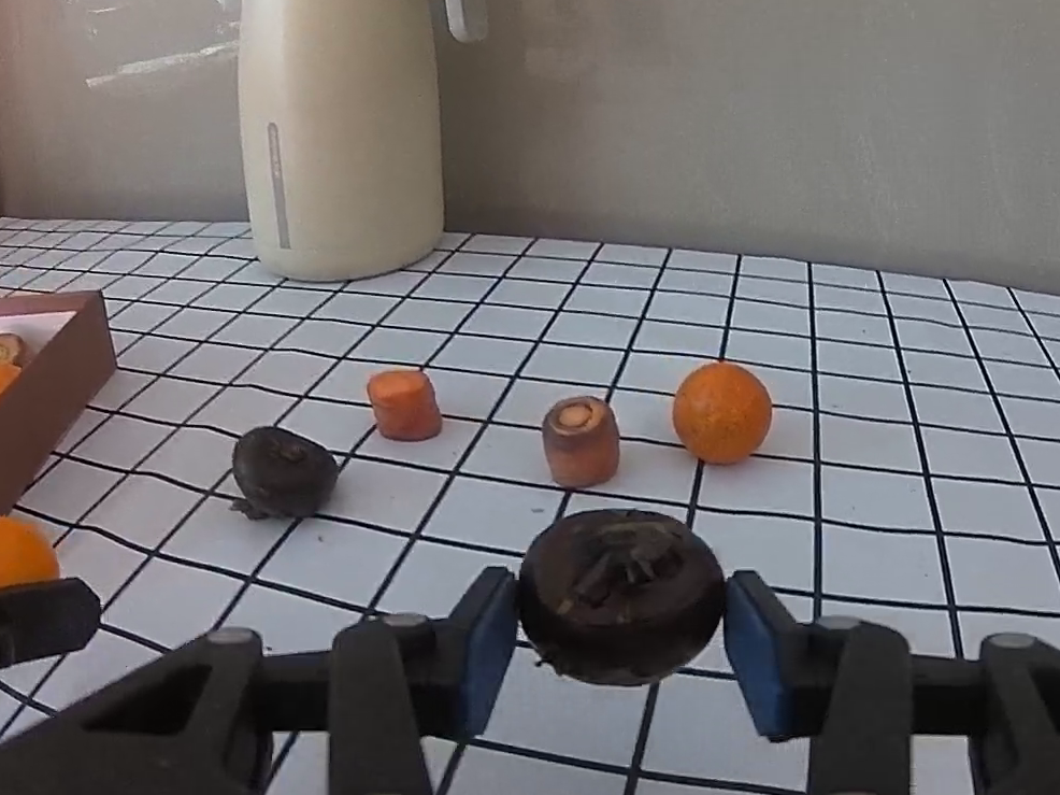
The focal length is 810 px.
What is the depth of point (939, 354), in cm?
41.4
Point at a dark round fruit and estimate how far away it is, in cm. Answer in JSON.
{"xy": [620, 592], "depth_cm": 13.7}
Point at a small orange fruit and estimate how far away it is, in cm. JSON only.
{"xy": [722, 408], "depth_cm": 30.4}
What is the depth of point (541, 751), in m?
0.20
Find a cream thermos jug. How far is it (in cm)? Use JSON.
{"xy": [333, 62], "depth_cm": 41.7}
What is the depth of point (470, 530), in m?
0.28
